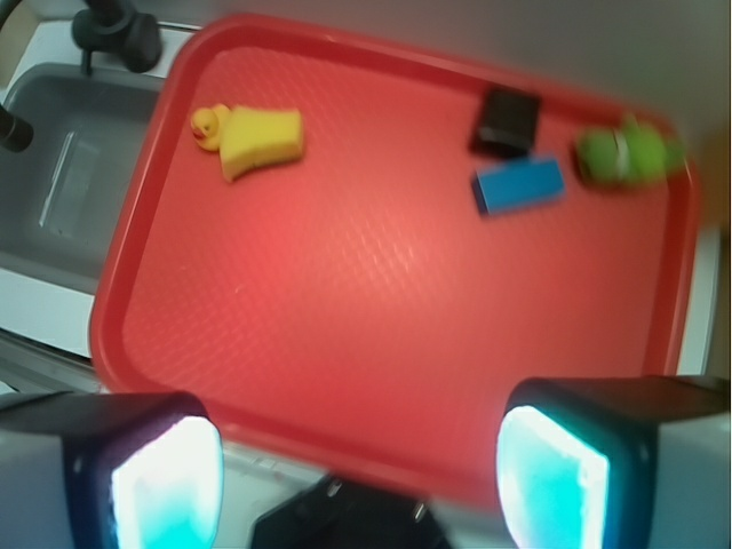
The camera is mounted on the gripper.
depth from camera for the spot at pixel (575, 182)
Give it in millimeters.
272
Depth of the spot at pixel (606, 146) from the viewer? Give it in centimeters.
24.8
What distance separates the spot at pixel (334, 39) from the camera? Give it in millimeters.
278
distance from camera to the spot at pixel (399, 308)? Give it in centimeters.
26.8
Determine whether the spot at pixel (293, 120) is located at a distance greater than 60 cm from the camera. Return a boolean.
False
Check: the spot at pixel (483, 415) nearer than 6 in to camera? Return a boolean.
False
